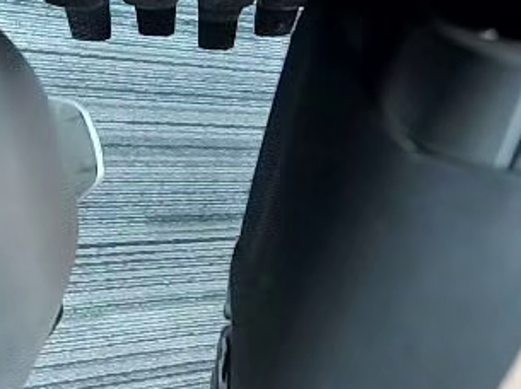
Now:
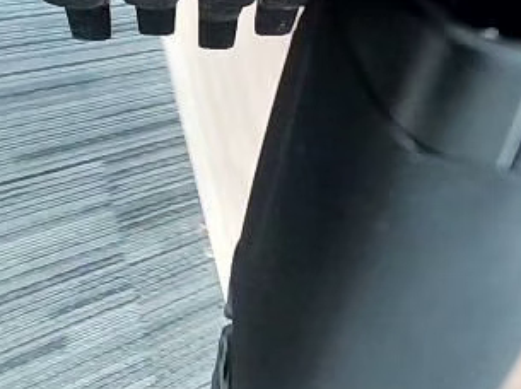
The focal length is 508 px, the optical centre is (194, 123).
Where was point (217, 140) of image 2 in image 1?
hidden
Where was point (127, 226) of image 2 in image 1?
hidden
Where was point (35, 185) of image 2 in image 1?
[164, 255]
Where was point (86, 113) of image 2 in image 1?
[235, 185]
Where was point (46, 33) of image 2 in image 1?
[215, 86]
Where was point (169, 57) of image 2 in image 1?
hidden
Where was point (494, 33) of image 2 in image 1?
on the gripper
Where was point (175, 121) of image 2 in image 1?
hidden
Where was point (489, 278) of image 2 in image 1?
on the gripper
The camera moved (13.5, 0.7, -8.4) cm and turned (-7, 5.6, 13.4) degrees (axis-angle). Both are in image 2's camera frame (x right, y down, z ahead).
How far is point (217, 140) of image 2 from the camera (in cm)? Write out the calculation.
Same point in image 1: hidden, so can't triangulate
Estimated depth ~ 66.9 cm
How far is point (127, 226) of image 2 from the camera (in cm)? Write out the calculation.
Same point in image 1: hidden, so can't triangulate
Estimated depth ~ 66.1 cm
